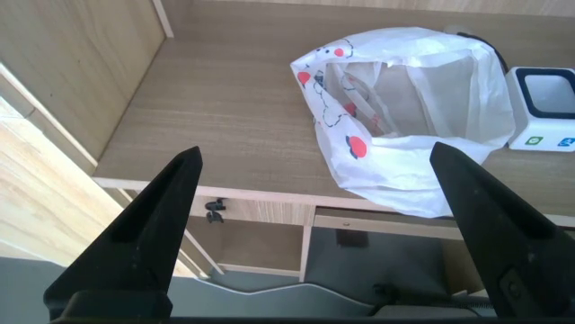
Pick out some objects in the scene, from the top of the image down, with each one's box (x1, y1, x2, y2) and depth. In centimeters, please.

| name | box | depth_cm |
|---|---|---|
| white plastic bag | [291, 28, 515, 218] | 47.6 |
| black clamp | [205, 198, 226, 223] | 45.0 |

